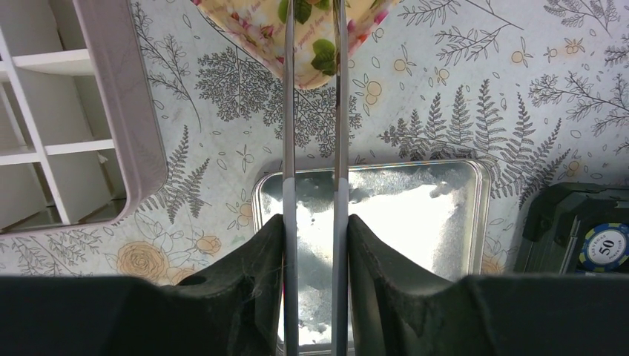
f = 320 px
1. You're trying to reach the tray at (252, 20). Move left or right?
left
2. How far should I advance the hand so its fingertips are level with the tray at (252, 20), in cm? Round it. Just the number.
13
